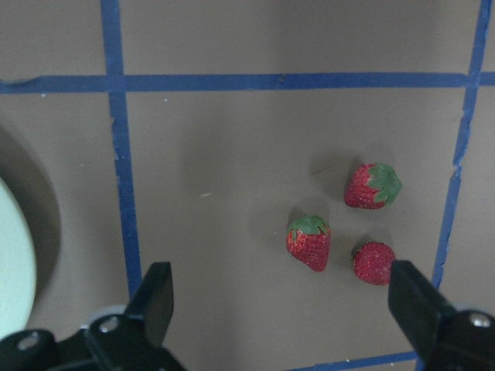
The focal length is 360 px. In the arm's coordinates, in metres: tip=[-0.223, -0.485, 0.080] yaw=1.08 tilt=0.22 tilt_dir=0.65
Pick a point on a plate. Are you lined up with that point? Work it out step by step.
Plate: pixel (18, 260)
Where the gripper would land: (246, 200)
Offset right in the image ≈ -0.140 m
Offset up in the image ≈ -0.018 m
Image right, in the arm's axes = (cos(yaw), sin(yaw)) = (cos(1.08), sin(1.08)) = (0.471, 0.882)
Image up, in the arm's axes = (-sin(yaw), cos(yaw)) = (-0.882, 0.471)
Move = offset right × image right + offset up × image up = -0.140 × (0.471, 0.882) + (-0.018) × (-0.882, 0.471) = (-0.050, -0.132) m
Goal = tip + move = (-0.223, -0.485) + (-0.050, -0.132) = (-0.273, -0.617) m
Length of the move = √((-0.050)² + (-0.132)²) = 0.141 m
Lined up (within 0.02 m)? 0.141 ≥ 0.02, so no
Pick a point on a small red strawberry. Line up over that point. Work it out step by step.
Small red strawberry: pixel (308, 233)
Where the gripper would land: (246, 200)
Offset right in the image ≈ 0.037 m
Offset up in the image ≈ -0.016 m
Image right, in the arm's axes = (cos(yaw), sin(yaw)) = (cos(1.08), sin(1.08)) = (0.471, 0.882)
Image up, in the arm's axes = (-sin(yaw), cos(yaw)) = (-0.882, 0.471)
Move = offset right × image right + offset up × image up = 0.037 × (0.471, 0.882) + (-0.016) × (-0.882, 0.471) = (0.032, 0.025) m
Goal = tip + move = (-0.223, -0.485) + (0.032, 0.025) = (-0.191, -0.460) m
Length of the move = √(0.032² + 0.025²) = 0.041 m
Lined up already (within 0.02 m)? 0.041 ≥ 0.02, so no
